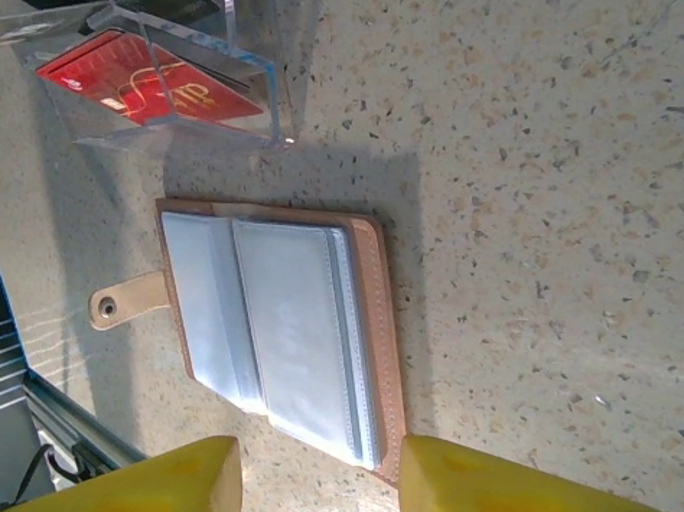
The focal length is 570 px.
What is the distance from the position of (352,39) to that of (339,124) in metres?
0.028

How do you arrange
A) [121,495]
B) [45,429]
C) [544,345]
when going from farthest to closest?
[45,429]
[544,345]
[121,495]

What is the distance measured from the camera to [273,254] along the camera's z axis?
0.719 ft

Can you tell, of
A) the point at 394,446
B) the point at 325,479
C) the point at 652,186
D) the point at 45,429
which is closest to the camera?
the point at 652,186

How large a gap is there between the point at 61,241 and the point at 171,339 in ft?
0.571

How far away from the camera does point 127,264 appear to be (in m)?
0.357

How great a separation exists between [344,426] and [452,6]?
150 millimetres

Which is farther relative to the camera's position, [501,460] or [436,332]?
[436,332]

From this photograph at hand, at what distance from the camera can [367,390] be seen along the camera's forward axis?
0.204 metres

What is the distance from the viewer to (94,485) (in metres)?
0.070

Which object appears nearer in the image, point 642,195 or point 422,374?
point 642,195

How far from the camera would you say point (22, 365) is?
741 millimetres

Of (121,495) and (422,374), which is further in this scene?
(422,374)

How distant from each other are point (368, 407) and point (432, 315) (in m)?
0.046

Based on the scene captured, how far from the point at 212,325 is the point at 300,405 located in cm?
6.7

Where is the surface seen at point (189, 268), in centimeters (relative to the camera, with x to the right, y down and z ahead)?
(-7.5, 0.6, 27.6)

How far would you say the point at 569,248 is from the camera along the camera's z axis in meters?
0.145

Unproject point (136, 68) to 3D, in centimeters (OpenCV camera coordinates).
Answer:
(-7.2, -6.6, 19.3)

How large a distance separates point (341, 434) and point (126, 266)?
20.8 cm

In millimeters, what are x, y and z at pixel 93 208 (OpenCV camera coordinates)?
(-169, -32, 374)

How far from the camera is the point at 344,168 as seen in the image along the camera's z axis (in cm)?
19.4

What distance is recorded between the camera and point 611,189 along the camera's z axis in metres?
0.134

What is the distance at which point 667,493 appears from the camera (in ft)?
0.477
